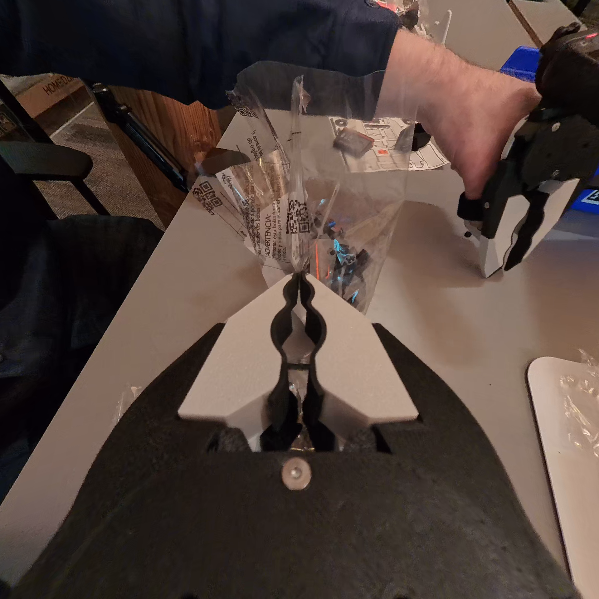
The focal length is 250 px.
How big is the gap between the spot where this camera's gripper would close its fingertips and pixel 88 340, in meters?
0.360

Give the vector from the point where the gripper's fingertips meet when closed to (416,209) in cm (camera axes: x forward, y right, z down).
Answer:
(19.4, 16.0, -10.9)

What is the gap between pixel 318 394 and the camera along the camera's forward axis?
73 millimetres

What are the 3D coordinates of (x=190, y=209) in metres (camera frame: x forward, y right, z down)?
(0.325, -0.142, -0.116)

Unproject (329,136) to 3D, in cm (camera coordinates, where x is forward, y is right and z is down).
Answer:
(19.1, 2.3, -12.4)

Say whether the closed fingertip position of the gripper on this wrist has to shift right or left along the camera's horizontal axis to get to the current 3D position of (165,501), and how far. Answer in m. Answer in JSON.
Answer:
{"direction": "left", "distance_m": 0.025}

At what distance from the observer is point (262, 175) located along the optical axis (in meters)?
0.140

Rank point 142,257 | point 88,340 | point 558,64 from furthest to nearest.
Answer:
point 142,257 → point 88,340 → point 558,64

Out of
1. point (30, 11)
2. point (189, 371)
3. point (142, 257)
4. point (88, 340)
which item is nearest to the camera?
point (189, 371)

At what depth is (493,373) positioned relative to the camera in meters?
0.244

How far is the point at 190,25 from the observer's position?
0.697 ft

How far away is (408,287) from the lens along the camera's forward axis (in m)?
0.286

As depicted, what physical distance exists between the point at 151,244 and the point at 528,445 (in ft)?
1.836

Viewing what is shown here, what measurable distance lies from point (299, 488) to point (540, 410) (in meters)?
0.288

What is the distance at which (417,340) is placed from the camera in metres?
0.256

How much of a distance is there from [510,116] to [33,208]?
0.524m

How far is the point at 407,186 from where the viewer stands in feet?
1.209

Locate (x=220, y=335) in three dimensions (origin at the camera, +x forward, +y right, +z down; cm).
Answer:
(8.9, -2.8, 1.3)

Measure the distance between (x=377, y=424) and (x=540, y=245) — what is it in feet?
1.339

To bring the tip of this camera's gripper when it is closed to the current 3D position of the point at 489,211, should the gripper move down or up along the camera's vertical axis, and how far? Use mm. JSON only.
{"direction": "up", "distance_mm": 65}

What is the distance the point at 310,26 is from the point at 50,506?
41.8 centimetres

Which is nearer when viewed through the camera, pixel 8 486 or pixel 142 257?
pixel 8 486

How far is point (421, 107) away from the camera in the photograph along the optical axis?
0.773 feet

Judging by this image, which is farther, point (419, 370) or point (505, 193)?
point (505, 193)

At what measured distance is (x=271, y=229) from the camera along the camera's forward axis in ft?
0.465

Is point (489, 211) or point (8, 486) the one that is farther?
point (8, 486)

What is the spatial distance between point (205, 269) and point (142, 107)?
1.401 ft
